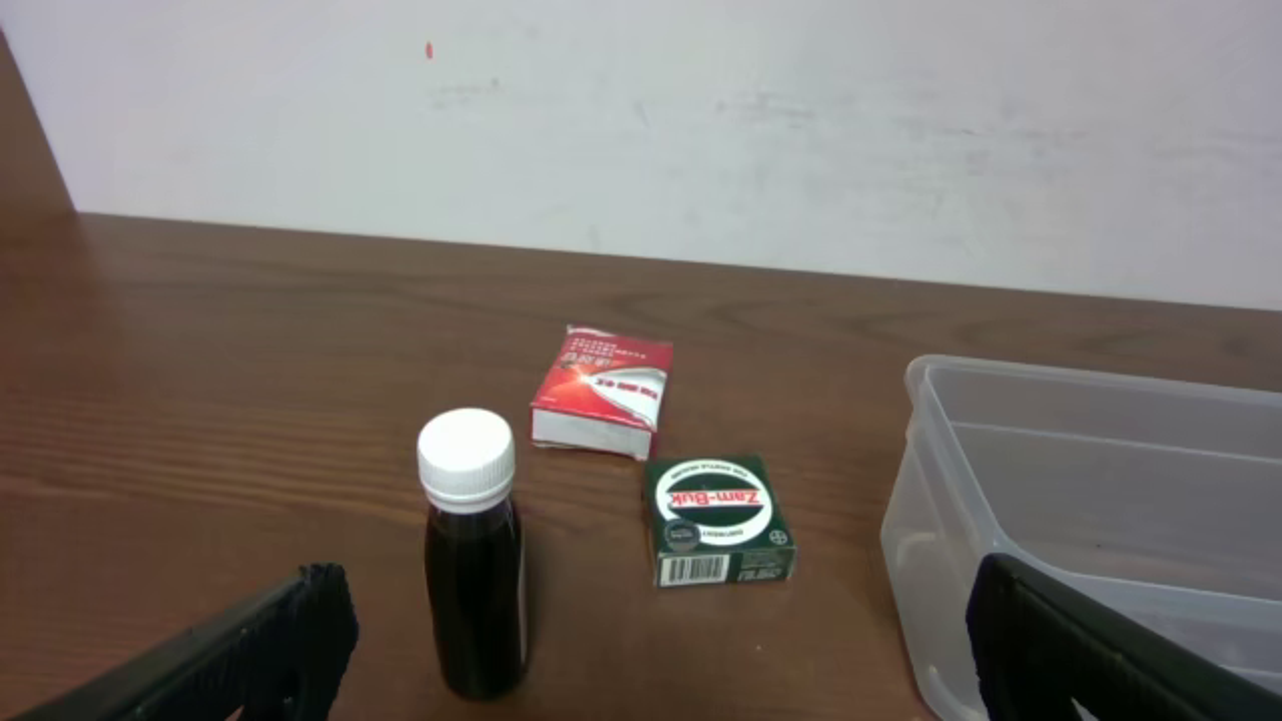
(1) Which of the bottle and the dark green Zam-Buk box is at the front, depth-wise?
Solution: The bottle
(2) Report the point-to-point distance between the dark green Zam-Buk box at (718, 527) and the bottle at (473, 551). Use centimeters.
Solution: 12.5 centimeters
(3) Find the true width of the dark green Zam-Buk box. Use centimeters.
Solution: 6.1 centimeters
